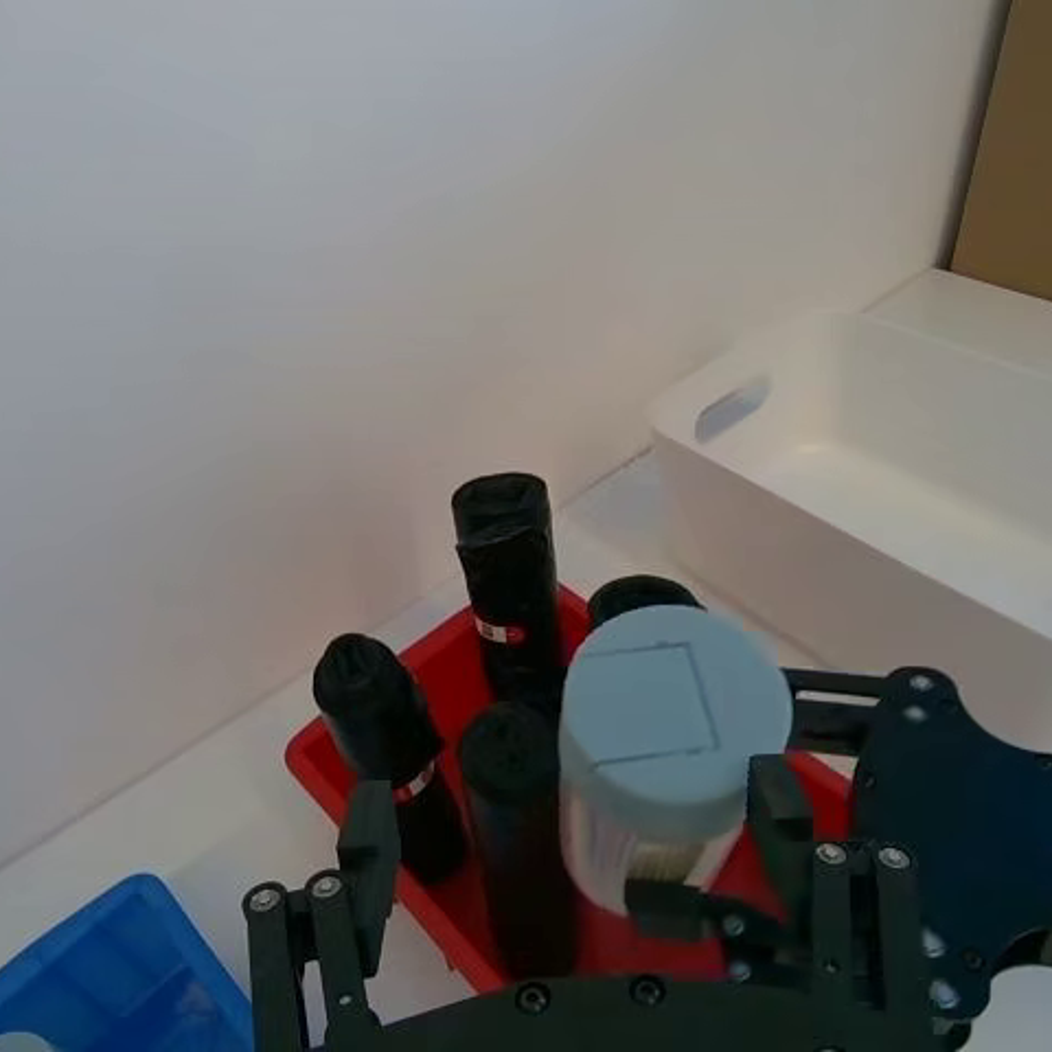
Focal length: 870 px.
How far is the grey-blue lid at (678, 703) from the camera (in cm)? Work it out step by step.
Actual size ≈ 5.3 cm
Endpoints: (619, 822), (722, 616)
Size in the image = √((722 - 619)² + (822 - 616)²) = 230 px
Distance = focal length · actual size / size in the image = 870 · 5.3 / 230 = 20.0 cm
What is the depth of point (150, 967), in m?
0.40
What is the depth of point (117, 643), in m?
0.46
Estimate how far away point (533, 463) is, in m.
0.61
